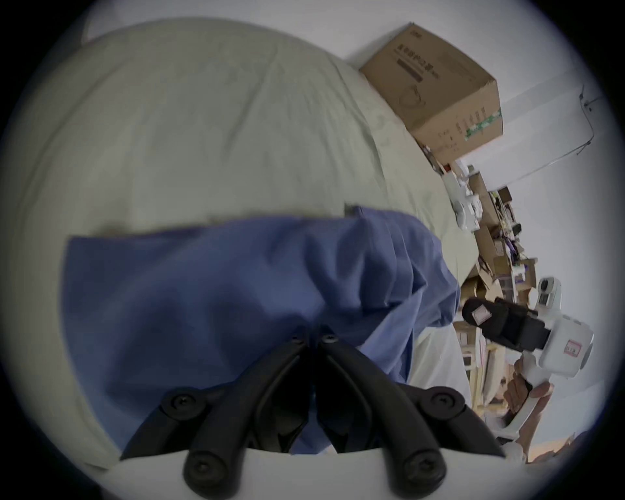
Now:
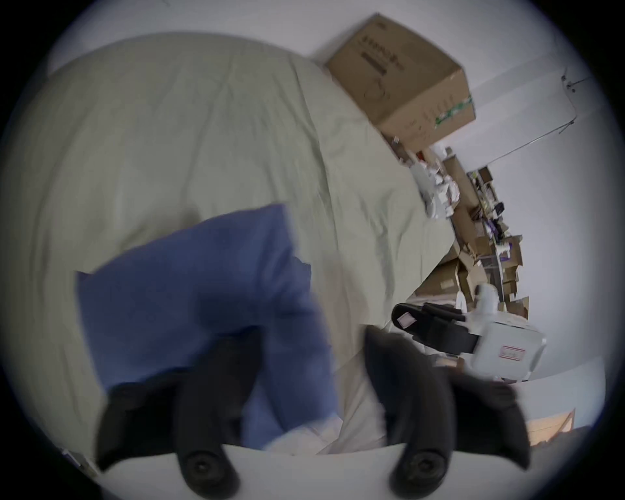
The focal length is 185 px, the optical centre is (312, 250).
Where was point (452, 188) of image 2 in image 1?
[476, 204]
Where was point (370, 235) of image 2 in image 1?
hidden
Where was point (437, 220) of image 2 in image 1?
[465, 232]
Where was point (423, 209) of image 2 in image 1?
[454, 218]
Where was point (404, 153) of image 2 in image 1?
[435, 162]
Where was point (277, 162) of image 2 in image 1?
[334, 135]
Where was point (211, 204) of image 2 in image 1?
[265, 154]
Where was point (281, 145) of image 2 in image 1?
[335, 122]
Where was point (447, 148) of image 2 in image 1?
[469, 166]
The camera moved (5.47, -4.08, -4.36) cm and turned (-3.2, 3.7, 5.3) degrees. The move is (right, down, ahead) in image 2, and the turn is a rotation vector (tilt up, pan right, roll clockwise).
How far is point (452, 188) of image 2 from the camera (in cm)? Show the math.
Same point in image 1: (476, 204)
Lens distortion: too large to triangulate
Estimated depth: about 101.7 cm
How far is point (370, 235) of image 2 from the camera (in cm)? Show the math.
Same point in image 1: hidden, so can't triangulate
Estimated depth: about 34.8 cm
